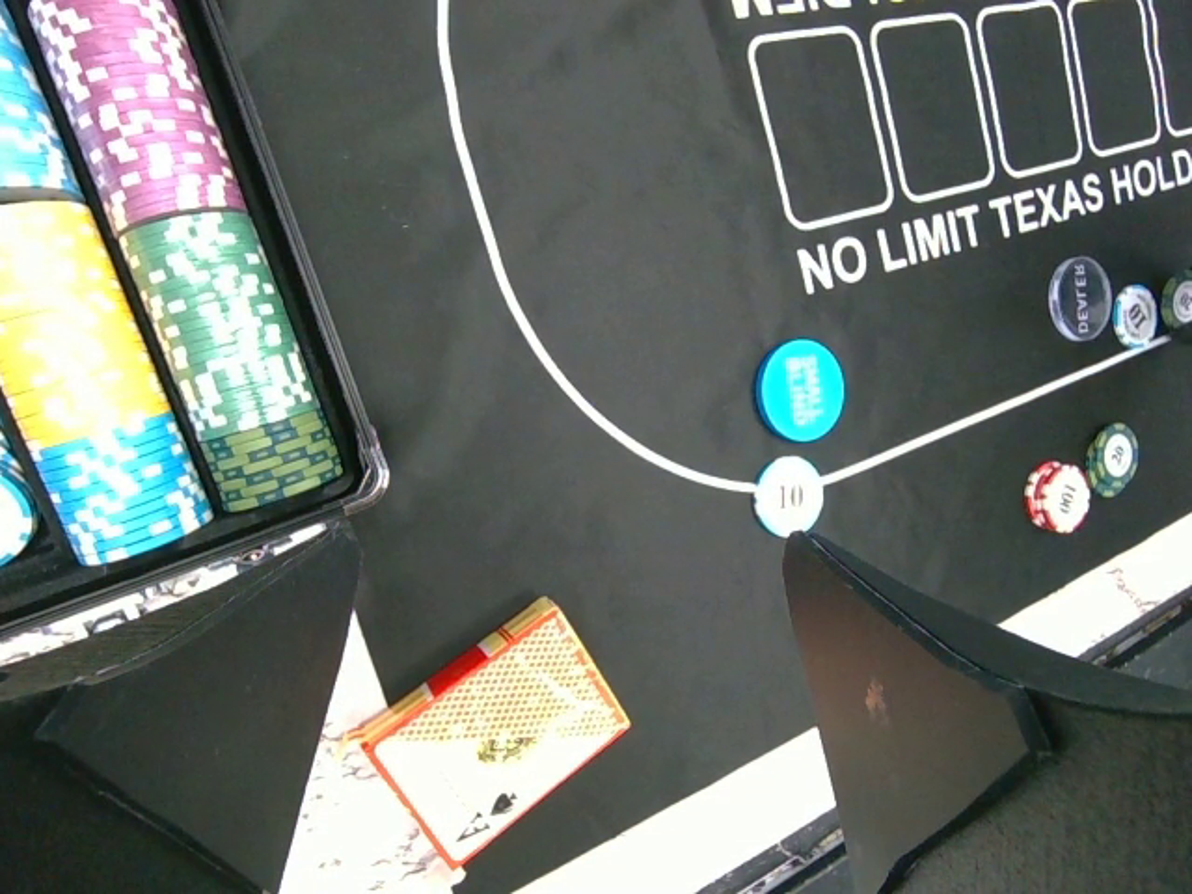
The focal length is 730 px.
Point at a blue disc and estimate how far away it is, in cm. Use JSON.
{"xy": [799, 388], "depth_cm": 36.0}
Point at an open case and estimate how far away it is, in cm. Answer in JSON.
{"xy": [280, 511], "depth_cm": 24.0}
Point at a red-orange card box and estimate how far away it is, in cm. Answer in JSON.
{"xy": [494, 736], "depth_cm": 28.9}
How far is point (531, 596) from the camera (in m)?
0.316
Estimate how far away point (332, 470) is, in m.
0.245
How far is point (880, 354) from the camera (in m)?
0.386
